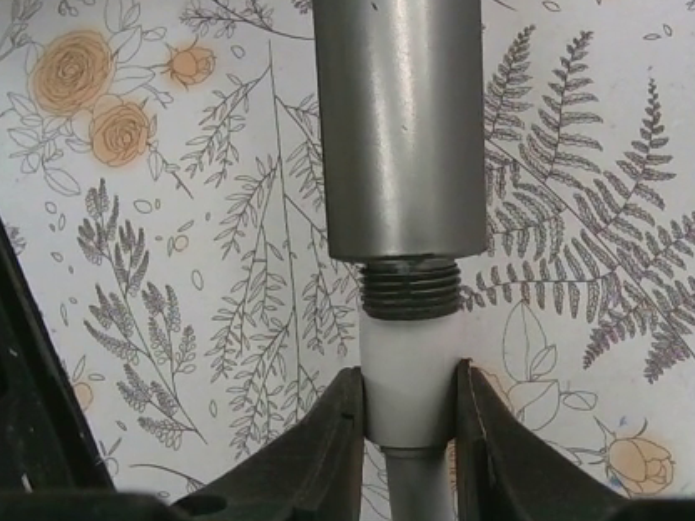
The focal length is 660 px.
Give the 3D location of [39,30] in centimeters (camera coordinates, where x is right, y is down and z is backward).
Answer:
(-13.2, -9.9, -30.3)

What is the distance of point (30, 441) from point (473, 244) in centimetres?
20.5

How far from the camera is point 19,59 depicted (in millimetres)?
302

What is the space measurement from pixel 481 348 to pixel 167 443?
0.114 m

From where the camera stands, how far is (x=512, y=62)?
0.747 ft

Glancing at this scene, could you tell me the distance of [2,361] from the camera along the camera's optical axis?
269 millimetres

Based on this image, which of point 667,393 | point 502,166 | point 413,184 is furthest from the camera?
point 502,166

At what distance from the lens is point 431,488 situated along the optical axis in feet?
0.444

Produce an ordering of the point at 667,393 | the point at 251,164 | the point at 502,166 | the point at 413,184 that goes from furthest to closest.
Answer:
the point at 251,164 → the point at 502,166 → the point at 667,393 → the point at 413,184

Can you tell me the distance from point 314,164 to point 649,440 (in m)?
0.146

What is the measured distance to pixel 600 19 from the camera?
0.726ft

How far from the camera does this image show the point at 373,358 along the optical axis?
0.137 m

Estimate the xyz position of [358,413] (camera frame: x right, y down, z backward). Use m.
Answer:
(0.002, 0.028, -0.121)

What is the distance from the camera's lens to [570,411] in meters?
0.192

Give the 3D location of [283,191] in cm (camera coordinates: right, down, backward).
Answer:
(-2.3, -2.5, -24.3)

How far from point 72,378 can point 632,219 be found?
0.206 m

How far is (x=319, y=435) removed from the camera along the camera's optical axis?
10.2 centimetres

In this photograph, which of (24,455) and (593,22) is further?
(24,455)

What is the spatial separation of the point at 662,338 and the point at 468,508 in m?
0.111

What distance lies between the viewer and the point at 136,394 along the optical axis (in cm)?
24.1

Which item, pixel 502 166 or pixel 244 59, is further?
pixel 244 59

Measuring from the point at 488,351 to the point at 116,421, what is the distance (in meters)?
0.136

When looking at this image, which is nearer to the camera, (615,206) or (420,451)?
(420,451)
